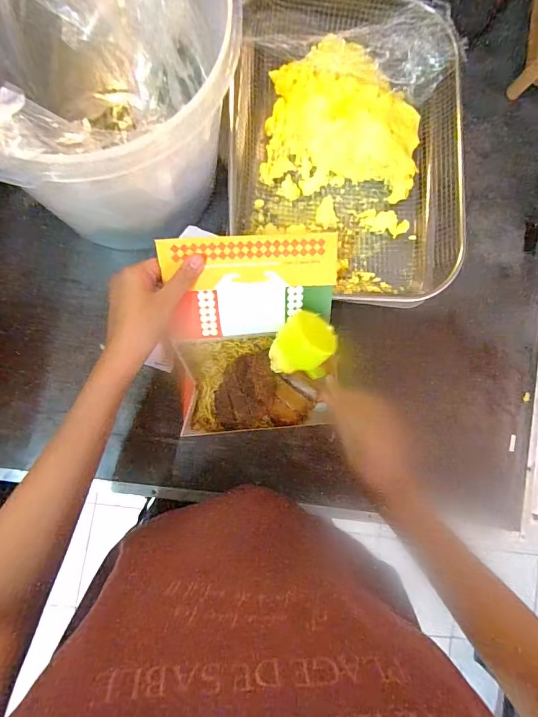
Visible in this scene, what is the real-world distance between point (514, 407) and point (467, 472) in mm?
111

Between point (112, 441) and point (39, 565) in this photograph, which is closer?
point (39, 565)

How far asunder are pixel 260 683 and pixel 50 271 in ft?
1.62

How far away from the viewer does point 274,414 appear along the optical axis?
0.45m

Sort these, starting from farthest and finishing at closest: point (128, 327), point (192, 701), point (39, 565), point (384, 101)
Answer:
1. point (384, 101)
2. point (128, 327)
3. point (39, 565)
4. point (192, 701)

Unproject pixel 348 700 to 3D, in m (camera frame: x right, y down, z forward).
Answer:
(0.038, 0.163, 0.187)

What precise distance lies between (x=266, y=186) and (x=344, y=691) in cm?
50.3

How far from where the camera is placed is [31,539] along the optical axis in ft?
0.98

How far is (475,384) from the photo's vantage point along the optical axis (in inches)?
20.74

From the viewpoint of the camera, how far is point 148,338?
37.8 centimetres

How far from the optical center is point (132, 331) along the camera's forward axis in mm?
367

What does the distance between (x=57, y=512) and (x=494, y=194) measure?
2.057 feet

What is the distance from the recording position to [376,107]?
502 mm

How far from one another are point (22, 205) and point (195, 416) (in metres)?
0.31

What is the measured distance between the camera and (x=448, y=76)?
503mm

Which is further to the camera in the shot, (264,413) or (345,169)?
(345,169)

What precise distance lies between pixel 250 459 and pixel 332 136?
0.42 metres

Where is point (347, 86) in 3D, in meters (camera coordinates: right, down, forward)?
(0.096, -0.333, 0.507)

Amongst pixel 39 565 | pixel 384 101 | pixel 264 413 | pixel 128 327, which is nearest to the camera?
pixel 39 565

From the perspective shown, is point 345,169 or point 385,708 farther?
point 345,169

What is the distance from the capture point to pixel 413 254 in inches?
20.71

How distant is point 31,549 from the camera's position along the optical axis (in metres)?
0.30

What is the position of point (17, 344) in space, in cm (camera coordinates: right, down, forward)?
(-29.7, -1.7, 49.3)
